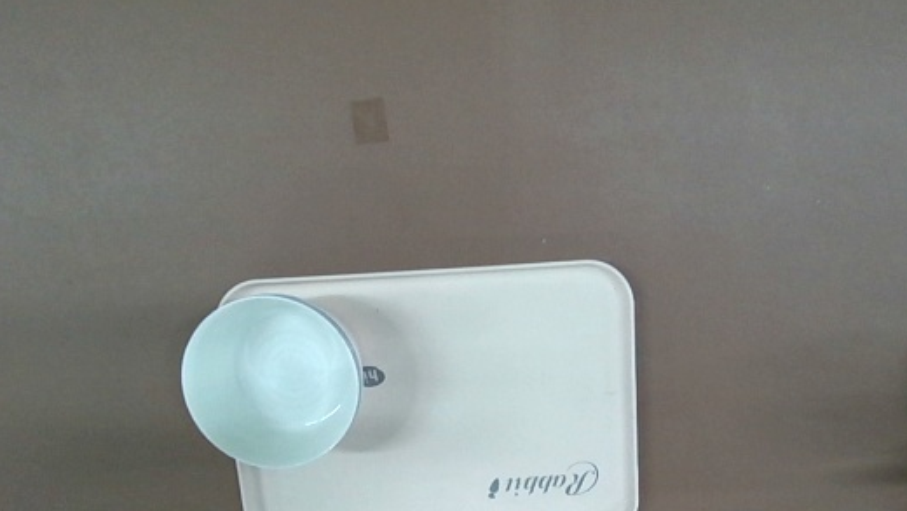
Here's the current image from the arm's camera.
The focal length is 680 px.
Quick check: width of the mint cup seen at 271,372? Report lengths in centimetres.
~11.7 cm
How far from the camera would you say the mint cup seen at 271,372 is? Report lengths in centimetres.
~49.6 cm
